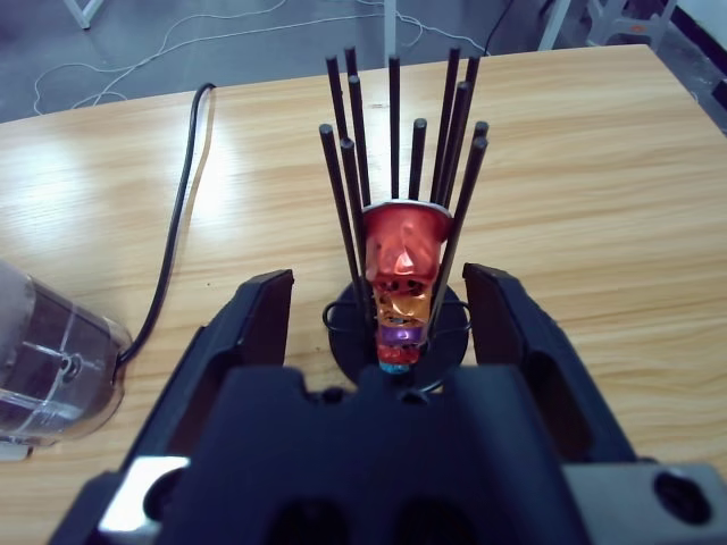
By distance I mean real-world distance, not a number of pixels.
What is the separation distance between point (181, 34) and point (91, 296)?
237.1cm

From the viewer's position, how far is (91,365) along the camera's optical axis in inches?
9.11

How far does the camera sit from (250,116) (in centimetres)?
40.3

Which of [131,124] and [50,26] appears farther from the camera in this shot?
[50,26]

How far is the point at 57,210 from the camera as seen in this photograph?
1.138 ft

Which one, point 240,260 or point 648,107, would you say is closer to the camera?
point 240,260

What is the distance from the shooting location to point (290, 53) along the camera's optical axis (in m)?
1.795

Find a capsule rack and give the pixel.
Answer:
(395,114)

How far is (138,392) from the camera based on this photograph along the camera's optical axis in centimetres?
26.0

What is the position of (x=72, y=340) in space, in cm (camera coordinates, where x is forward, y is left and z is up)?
(21.9, 19.8, -3.4)

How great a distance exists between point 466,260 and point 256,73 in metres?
1.911

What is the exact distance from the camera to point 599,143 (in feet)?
1.194

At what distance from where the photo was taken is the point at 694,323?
26.9cm

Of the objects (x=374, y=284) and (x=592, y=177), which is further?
(x=592, y=177)

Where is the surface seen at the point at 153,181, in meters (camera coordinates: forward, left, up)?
(0.361, 0.235, 0.116)

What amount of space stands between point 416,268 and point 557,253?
25.1cm

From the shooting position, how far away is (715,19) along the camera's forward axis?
136.9 centimetres

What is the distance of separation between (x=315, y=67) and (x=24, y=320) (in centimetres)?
193.6
